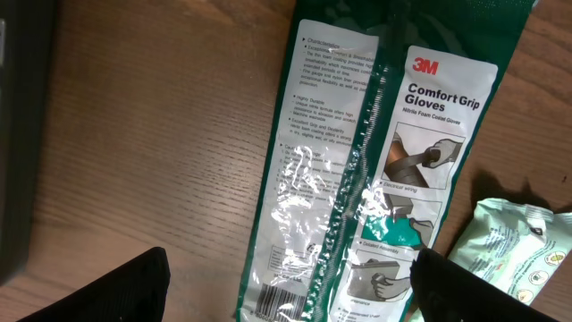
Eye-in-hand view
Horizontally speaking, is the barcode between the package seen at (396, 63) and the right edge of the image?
no
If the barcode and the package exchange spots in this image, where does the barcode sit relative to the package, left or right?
right
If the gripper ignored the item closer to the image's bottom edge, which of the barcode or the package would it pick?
the package
